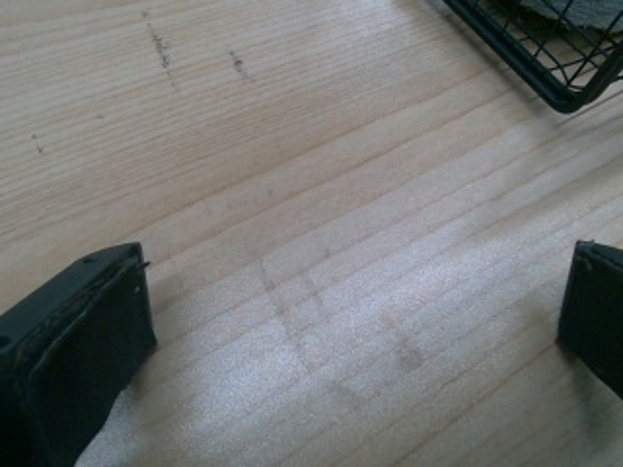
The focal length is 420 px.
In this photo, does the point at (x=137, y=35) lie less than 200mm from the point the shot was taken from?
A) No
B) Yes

B

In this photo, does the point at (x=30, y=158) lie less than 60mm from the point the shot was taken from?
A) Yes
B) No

B

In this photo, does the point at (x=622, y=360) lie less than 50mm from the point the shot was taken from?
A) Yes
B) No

B

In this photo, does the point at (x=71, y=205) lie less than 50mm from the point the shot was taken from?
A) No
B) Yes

A

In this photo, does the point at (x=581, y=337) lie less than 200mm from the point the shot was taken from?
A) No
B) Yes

B

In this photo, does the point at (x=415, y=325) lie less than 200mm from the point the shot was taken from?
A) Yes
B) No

A

